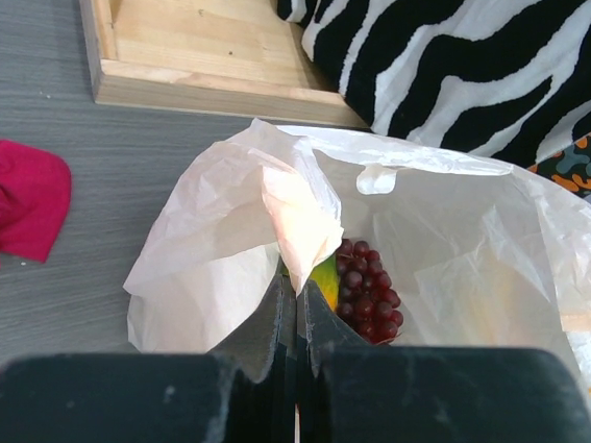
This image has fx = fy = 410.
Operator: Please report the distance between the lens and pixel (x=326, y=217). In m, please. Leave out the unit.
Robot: 0.137
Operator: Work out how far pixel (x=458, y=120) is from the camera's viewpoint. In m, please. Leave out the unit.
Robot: 0.499
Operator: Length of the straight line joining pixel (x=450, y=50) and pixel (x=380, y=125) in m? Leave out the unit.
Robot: 0.124
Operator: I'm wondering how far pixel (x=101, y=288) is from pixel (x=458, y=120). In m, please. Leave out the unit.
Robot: 0.436
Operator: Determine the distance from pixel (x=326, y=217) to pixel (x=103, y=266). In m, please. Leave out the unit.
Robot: 0.302
